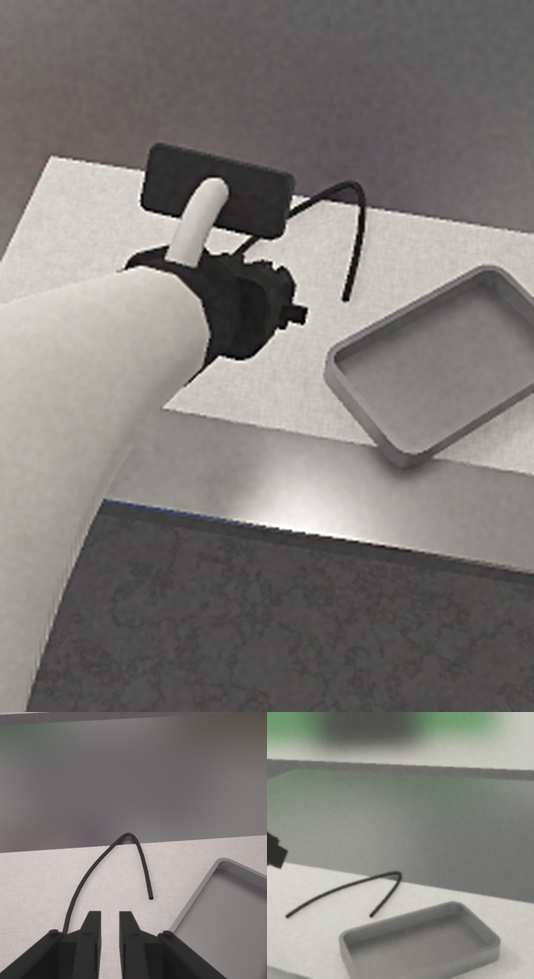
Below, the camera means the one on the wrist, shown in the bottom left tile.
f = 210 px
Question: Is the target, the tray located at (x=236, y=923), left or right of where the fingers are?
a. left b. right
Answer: b. right

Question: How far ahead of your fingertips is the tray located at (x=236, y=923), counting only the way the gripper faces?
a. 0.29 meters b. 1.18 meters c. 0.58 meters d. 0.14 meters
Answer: d. 0.14 meters

